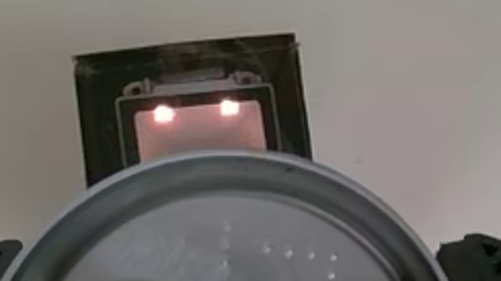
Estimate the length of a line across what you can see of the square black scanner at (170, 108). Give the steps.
Physical span ≈ 7.0 cm
Endpoints: (79, 121), (303, 91)
Span in the image = √((303 - 79)² + (121 - 91)²) = 226 px
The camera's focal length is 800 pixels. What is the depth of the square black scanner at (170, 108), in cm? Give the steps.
Depth = focal length · physical span / span in the image = 800 · 7.0 / 226 = 24.8 cm
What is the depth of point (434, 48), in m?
0.26
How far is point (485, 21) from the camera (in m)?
0.26
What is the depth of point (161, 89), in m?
0.25
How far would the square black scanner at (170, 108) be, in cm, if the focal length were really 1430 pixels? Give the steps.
Depth = focal length · physical span / span in the image = 1430 · 7.0 / 226 = 44.3 cm
